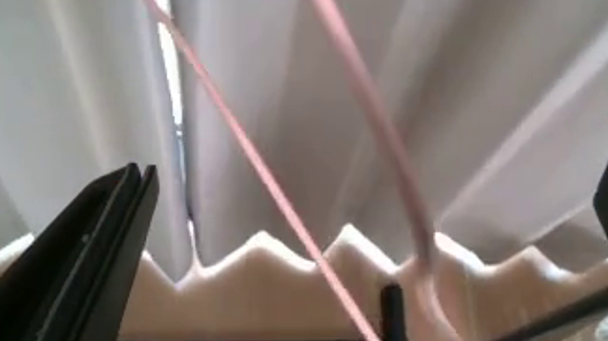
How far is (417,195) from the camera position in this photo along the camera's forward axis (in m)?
0.920

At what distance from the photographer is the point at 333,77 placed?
0.700 metres

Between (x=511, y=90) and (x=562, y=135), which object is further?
(x=562, y=135)

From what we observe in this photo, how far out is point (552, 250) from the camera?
4.114ft

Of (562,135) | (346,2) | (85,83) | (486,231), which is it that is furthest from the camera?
(486,231)

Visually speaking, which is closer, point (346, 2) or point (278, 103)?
point (346, 2)

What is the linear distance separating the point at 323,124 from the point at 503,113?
8.69 inches

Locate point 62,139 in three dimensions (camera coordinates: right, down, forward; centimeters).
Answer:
(-30.2, -3.8, 78.9)

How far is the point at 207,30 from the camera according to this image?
1.873 ft

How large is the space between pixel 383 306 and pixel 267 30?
76.6 centimetres

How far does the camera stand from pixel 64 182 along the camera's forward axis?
883 mm

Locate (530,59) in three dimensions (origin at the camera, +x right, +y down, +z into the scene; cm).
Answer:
(24.3, -12.0, 65.9)

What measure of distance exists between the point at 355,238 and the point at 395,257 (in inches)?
4.11

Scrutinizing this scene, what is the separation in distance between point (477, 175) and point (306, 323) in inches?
20.13

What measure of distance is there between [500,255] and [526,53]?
685 mm

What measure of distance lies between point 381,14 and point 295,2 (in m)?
0.085

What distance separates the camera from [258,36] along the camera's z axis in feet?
2.035

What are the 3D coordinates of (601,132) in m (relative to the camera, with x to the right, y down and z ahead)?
(0.410, -0.054, 0.835)

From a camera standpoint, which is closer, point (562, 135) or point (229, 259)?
point (562, 135)

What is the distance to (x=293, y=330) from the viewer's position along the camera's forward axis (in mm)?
1193

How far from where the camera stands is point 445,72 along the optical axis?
741 millimetres

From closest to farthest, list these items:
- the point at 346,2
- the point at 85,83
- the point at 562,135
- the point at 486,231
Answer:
1. the point at 346,2
2. the point at 85,83
3. the point at 562,135
4. the point at 486,231

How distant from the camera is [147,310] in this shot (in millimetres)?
1171
